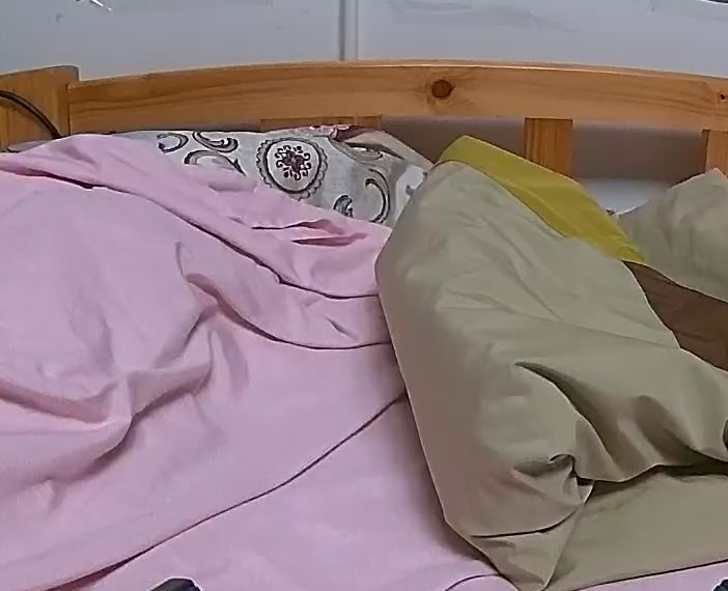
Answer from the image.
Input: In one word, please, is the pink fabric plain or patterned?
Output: Plain
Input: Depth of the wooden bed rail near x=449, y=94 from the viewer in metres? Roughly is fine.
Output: ~0.75 m.
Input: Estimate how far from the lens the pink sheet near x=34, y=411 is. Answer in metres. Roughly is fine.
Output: ~0.36 m.
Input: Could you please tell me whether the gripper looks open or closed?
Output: The gripper looks open, with its dark tips far apart.
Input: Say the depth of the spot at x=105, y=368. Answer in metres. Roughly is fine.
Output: ~0.41 m.
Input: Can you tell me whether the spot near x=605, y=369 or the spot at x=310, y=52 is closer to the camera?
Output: The spot near x=605, y=369.
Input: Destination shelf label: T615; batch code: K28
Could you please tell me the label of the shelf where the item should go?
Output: Shelf T615
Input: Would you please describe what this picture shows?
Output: It shows a bed with rumpled pink fabric, a folded beige cover with yellow and brown parts, and a patterned light fabric in front of a wooden rail.
